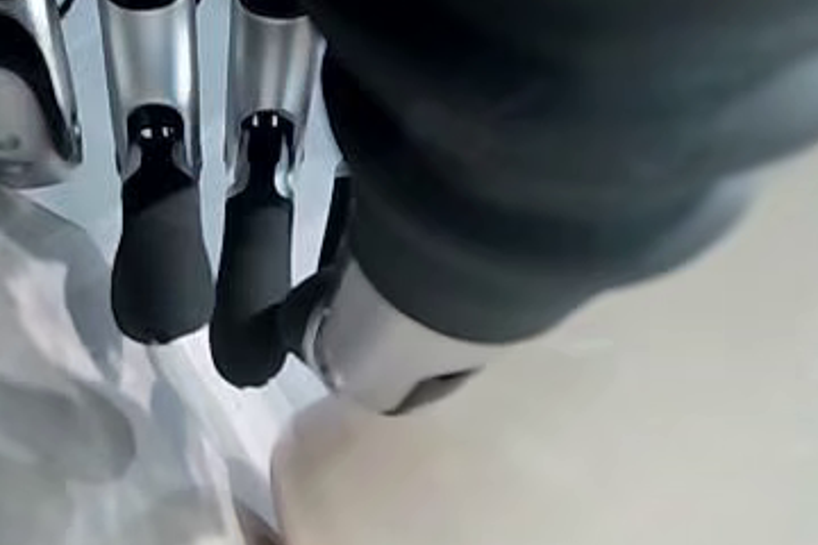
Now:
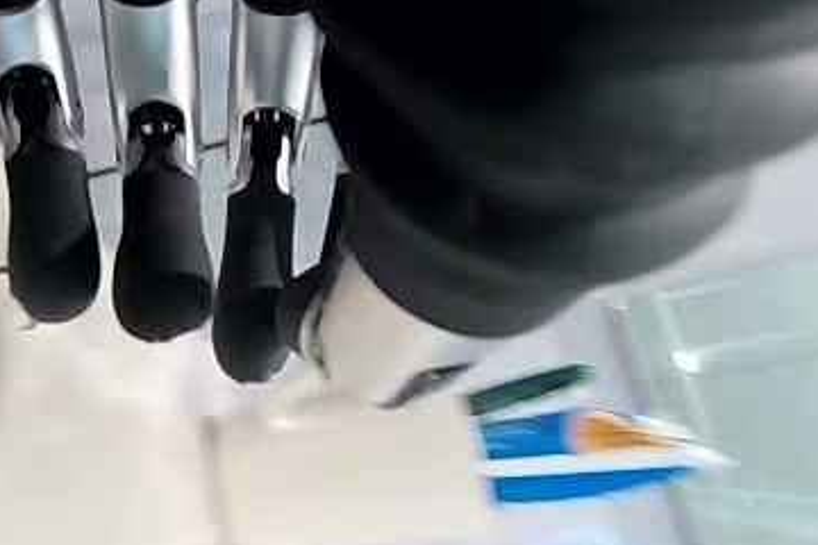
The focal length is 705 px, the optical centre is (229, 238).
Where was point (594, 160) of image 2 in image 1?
on the gripper
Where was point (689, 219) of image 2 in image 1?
on the gripper
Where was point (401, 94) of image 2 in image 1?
on the gripper
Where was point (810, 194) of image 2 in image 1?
out of view
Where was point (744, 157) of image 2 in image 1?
on the gripper
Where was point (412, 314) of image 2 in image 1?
on the gripper
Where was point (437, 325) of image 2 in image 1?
on the gripper
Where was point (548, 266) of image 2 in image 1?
on the gripper
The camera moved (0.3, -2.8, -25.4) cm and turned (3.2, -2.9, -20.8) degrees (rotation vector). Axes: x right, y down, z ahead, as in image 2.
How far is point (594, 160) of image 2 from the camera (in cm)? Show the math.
Match in image 1: it moves with the camera, so can't triangulate
Depth ≈ 5.7 cm
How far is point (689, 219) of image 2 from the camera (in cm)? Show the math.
Match in image 1: it moves with the camera, so can't triangulate
Depth ≈ 6.4 cm
